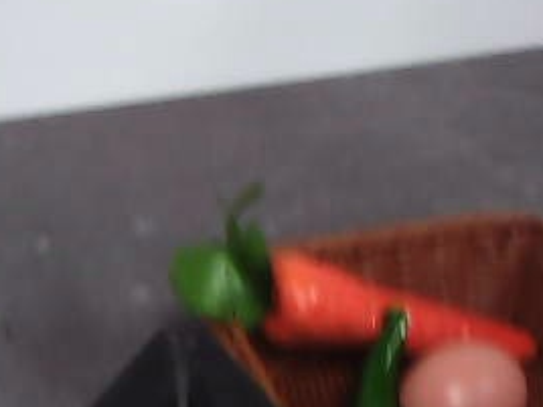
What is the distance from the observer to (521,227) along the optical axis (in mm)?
488

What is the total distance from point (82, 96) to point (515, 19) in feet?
1.333

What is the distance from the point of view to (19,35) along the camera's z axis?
2.336 ft

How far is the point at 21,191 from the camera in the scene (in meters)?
0.640

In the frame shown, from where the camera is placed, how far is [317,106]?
0.772 metres

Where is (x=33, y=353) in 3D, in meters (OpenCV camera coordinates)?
(-0.127, 0.080, 0.490)

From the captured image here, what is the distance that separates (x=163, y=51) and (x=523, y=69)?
1.062 ft

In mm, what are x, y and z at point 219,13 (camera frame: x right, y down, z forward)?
(-43, -160, 762)

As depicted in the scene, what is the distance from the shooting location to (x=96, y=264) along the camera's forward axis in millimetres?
562

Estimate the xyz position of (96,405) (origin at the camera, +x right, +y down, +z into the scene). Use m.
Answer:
(-0.019, 0.022, 0.099)

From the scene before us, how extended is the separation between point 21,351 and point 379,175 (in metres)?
0.291

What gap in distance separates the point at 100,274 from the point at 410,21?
413mm

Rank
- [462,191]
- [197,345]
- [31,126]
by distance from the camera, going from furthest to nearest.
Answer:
[31,126] > [462,191] > [197,345]

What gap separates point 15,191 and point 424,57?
407 millimetres

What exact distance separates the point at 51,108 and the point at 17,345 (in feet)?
1.003

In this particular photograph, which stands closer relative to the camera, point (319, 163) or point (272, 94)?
point (319, 163)

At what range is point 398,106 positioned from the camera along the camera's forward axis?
0.772 metres

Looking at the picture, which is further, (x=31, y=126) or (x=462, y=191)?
(x=31, y=126)

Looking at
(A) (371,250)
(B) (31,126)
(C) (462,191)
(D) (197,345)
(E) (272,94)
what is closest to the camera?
(D) (197,345)

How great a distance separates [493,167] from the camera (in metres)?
0.680

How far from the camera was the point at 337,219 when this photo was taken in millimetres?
611

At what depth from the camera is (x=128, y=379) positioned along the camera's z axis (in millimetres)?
106
